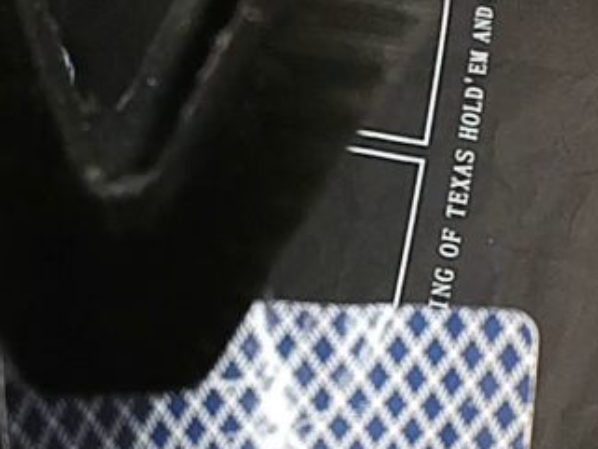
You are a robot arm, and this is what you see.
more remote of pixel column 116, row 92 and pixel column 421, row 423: pixel column 116, row 92
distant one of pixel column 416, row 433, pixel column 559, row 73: pixel column 559, row 73
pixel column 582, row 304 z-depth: 23.1cm
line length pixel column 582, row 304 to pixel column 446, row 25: 13.1cm
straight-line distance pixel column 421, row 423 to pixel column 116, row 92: 24.9cm
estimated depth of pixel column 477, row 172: 24.6cm
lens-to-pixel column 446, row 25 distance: 25.9cm
